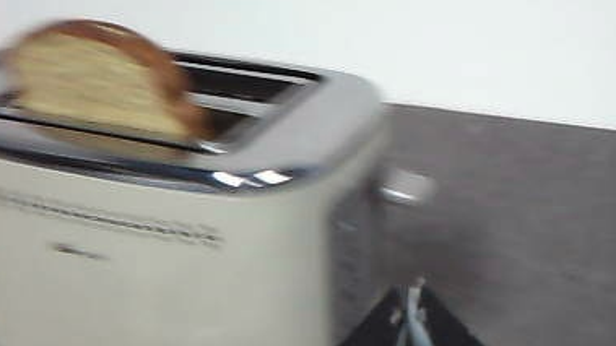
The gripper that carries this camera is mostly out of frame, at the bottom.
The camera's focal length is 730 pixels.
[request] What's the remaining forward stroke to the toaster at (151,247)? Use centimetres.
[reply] Roughly 23.1 cm.
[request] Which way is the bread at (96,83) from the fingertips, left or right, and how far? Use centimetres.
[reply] 16.3 cm to the left.
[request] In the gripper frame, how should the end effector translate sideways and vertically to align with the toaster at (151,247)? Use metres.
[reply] Move the gripper 0.132 m to the left and 0.103 m down.
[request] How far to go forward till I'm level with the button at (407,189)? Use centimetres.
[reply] The button at (407,189) is 29.2 cm ahead.
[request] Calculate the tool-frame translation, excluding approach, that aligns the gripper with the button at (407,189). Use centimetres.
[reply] The alignment correction needed for the button at (407,189) in the end effector's frame is 0.2 cm to the left and 9.7 cm down.
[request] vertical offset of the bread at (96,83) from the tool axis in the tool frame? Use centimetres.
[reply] The TCP, moving up or down in the gripper's own frame to center on the bread at (96,83), needs to go 2.7 cm down.
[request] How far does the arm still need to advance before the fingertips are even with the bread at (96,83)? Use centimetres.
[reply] The bread at (96,83) is 26.8 cm ahead.
